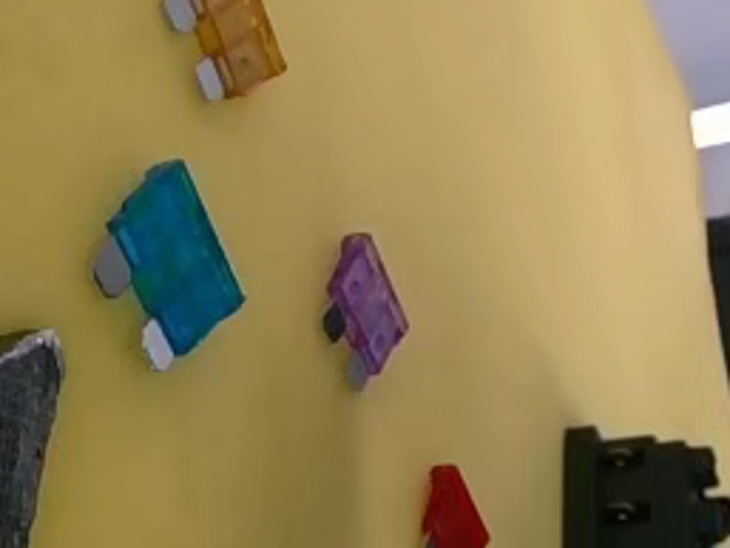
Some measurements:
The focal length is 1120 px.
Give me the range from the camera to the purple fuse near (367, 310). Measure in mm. 170 millimeters
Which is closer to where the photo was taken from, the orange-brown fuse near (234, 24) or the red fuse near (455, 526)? the orange-brown fuse
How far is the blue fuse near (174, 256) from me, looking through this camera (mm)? 120 millimeters
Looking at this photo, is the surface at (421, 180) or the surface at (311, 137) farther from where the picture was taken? the surface at (421, 180)
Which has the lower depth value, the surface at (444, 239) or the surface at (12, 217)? the surface at (12, 217)
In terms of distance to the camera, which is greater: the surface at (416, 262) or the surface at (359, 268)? the surface at (416, 262)
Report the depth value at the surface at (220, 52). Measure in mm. 142 millimeters
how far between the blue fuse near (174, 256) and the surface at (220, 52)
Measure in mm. 34 millimeters
